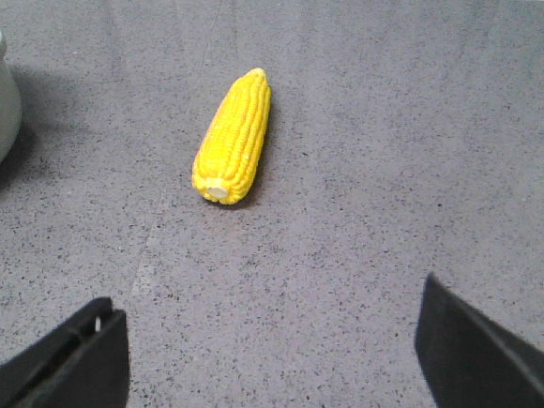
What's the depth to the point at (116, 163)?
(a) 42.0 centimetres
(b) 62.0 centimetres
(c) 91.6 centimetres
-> (a)
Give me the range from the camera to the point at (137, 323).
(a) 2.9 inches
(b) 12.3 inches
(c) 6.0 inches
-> (b)
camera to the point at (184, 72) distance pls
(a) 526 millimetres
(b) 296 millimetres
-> (a)
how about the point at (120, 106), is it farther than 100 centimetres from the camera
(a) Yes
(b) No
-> (b)
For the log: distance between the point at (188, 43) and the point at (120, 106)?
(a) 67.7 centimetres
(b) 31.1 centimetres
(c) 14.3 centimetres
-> (c)
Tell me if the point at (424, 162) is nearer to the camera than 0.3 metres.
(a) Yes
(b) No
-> (b)
